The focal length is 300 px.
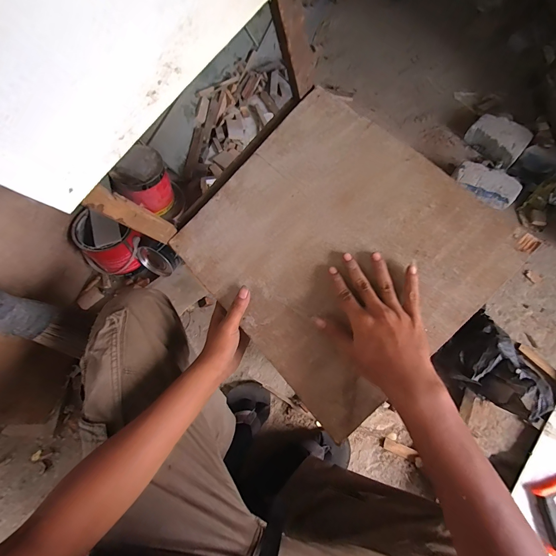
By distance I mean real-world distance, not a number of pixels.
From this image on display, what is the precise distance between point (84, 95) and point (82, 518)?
413mm

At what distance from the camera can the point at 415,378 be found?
31.3 cm

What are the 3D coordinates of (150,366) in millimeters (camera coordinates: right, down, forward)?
(-189, 131, 451)

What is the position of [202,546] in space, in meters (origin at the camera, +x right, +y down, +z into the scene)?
(-0.098, 0.347, 0.394)

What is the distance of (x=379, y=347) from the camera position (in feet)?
1.091

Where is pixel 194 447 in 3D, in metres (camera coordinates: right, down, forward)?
(-0.121, 0.246, 0.441)

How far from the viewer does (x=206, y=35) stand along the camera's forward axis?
29.1cm

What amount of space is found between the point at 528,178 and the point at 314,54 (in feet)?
3.378

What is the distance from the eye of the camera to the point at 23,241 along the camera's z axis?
0.691 metres

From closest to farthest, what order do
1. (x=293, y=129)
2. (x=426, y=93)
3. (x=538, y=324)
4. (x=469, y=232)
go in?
1. (x=469, y=232)
2. (x=293, y=129)
3. (x=538, y=324)
4. (x=426, y=93)

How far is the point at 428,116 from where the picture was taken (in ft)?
4.061

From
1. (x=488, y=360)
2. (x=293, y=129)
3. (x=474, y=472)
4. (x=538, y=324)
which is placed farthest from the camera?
(x=538, y=324)

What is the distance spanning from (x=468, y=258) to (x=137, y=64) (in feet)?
1.342

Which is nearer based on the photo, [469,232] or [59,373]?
[469,232]

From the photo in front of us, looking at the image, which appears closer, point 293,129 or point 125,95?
point 125,95

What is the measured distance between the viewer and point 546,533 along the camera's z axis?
2.073 ft

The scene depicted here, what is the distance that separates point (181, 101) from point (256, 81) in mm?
383

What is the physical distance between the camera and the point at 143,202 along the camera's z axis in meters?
0.895

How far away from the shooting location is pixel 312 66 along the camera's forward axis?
134.1cm

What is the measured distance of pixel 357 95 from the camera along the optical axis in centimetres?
127.4

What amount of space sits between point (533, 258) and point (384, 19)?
1433mm

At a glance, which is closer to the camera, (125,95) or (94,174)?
(125,95)

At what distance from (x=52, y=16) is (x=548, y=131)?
1.588 m
